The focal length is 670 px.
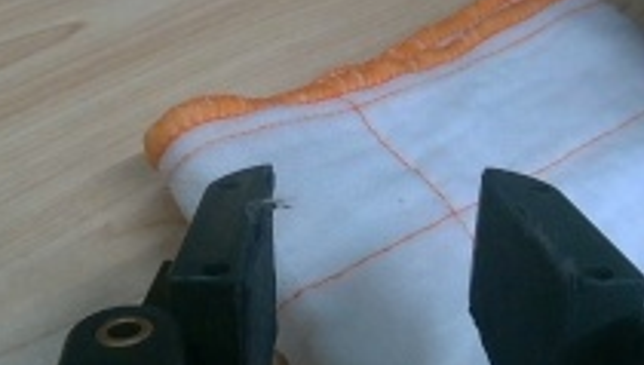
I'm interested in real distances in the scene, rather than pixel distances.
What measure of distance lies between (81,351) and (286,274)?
0.164 ft

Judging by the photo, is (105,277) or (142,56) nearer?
(105,277)

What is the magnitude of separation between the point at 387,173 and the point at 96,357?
84 mm

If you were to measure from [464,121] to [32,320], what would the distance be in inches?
4.13

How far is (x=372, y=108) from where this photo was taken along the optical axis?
16.0cm

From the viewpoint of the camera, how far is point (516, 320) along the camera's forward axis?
0.281 feet

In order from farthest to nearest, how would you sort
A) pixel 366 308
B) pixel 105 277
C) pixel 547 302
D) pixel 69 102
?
pixel 69 102
pixel 105 277
pixel 366 308
pixel 547 302

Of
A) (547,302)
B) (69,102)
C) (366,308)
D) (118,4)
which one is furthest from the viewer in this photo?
(118,4)

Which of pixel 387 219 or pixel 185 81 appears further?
pixel 185 81

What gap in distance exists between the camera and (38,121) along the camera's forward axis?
0.15 metres

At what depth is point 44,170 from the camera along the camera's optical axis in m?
0.14

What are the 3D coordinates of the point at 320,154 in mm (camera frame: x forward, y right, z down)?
(139, 0, -6)

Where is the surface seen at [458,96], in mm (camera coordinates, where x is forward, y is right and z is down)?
(166, 34, -21)

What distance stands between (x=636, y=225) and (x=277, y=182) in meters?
0.08

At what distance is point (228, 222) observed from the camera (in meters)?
0.08

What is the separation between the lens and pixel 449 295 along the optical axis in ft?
0.38

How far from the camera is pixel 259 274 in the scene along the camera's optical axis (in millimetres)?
84

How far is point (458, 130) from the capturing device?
159 millimetres

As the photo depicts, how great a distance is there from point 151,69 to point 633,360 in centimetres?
12.9

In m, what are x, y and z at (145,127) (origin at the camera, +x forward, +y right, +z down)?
(0.155, -0.041, -0.013)

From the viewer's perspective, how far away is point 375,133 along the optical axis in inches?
5.96

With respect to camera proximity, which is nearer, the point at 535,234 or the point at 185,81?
the point at 535,234

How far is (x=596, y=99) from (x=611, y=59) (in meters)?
0.02
